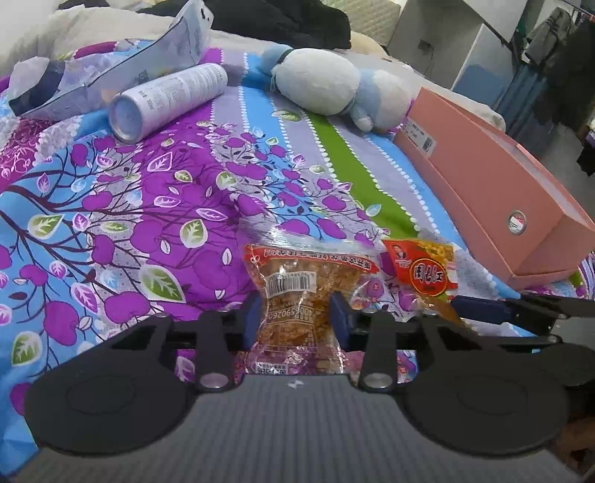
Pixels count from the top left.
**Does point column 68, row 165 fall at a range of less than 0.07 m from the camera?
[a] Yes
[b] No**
[b]

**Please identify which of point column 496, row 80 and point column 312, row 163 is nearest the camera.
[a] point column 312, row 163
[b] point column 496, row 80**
[a]

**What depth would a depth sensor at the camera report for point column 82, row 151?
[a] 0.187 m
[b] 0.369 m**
[a]

